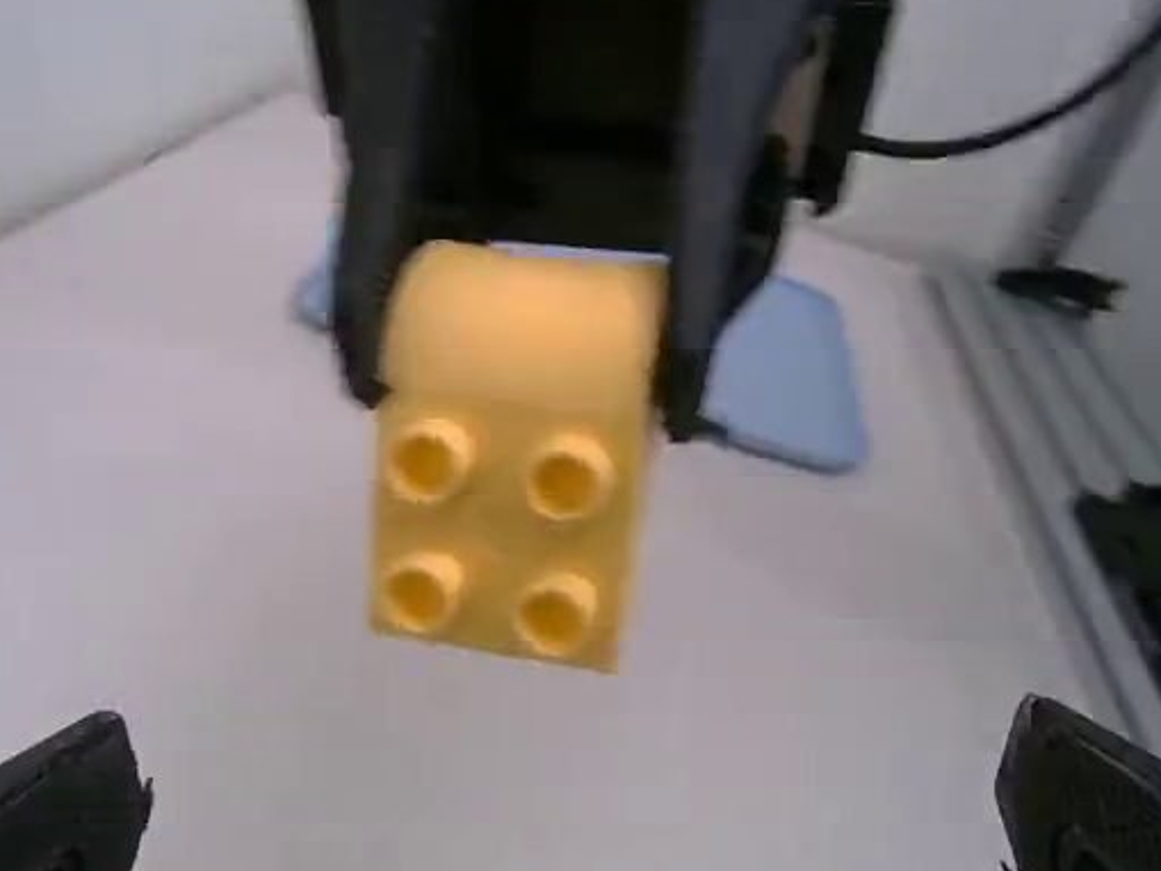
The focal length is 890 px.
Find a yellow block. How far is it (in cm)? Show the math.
Position in the image: (512, 354)
Endpoints: (489, 653), (532, 258)
Apparent span = √((532 - 489)² + (653 - 258)²) = 397 px
Actual span ≈ 4.6 cm
Depth = focal length · actual span / apparent span = 890 · 4.6 / 397 = 10.3 cm
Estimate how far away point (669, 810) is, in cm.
33.7
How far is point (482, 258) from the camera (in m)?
0.107
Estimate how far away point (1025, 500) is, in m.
0.570
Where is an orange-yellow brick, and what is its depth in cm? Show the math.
Position in the image: (512, 550)
Endpoints: (489, 652), (533, 258)
Apparent span = √((533 - 489)² + (652 - 258)²) = 396 px
Actual span ≈ 4.6 cm
Depth = focal length · actual span / apparent span = 890 · 4.6 / 396 = 10.3 cm
